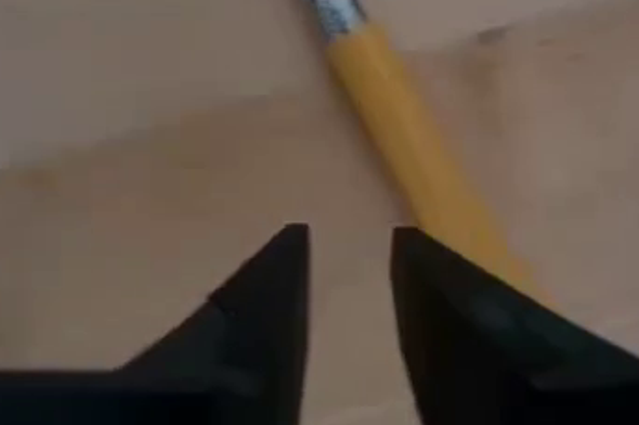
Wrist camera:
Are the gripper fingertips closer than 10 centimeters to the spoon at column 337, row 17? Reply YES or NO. YES
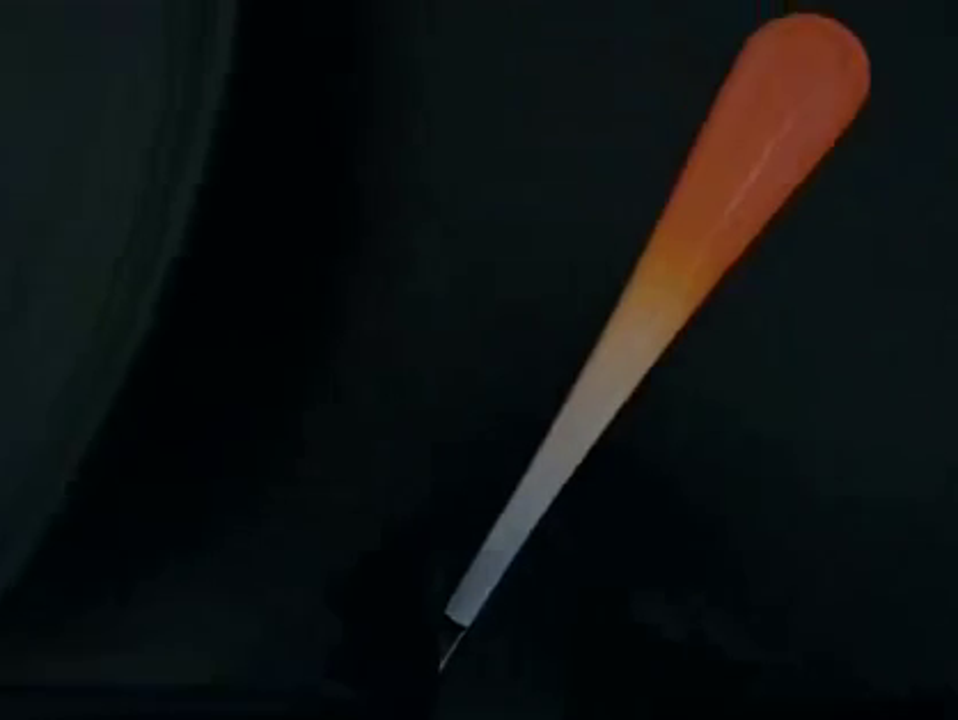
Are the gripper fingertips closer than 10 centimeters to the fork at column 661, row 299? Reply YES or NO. YES
